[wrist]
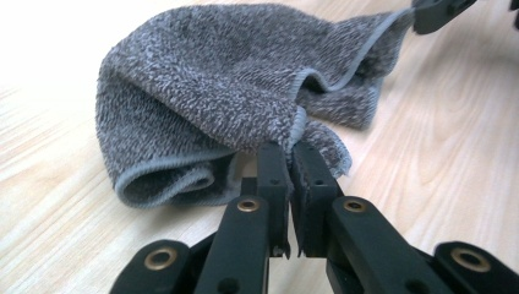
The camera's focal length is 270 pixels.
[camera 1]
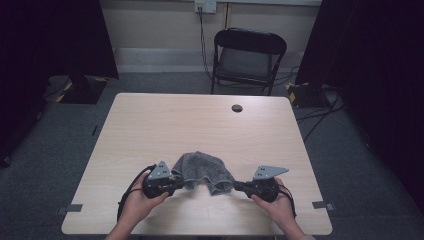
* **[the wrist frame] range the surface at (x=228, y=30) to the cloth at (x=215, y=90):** 8.1 cm
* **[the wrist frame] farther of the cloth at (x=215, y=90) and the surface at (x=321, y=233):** the cloth at (x=215, y=90)
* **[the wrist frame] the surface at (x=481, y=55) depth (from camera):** 25.8 cm
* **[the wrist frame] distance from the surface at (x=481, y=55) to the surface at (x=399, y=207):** 20.9 cm
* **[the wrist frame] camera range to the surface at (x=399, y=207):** 15.9 cm
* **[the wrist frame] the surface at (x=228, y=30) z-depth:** 17.7 cm
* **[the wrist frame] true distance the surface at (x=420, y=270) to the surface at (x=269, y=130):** 6.8 cm
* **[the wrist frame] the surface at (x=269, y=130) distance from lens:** 10.5 cm
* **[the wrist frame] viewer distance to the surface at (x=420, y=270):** 5.0 cm
